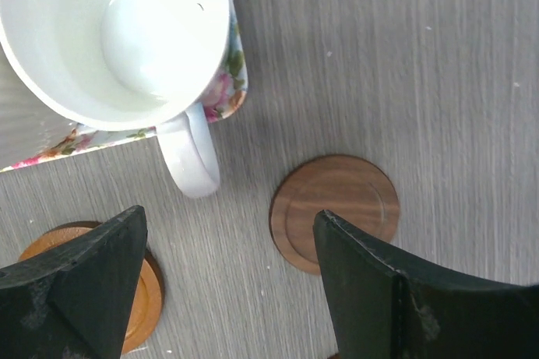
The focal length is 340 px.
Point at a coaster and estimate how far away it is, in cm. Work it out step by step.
Location: (337, 184)
Opposite edges: (272, 237), (390, 182)
Span in the image = √((390 − 272)² + (237 − 182)²) = 130 px
Actual span ≈ 8.8 cm
Depth = focal length × actual span / span in the image = 340 × 8.8 / 130 = 23.0 cm
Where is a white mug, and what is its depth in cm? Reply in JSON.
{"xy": [114, 47], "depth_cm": 20.8}
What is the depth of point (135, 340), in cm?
25.2
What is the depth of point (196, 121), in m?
0.148
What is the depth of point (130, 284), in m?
0.128
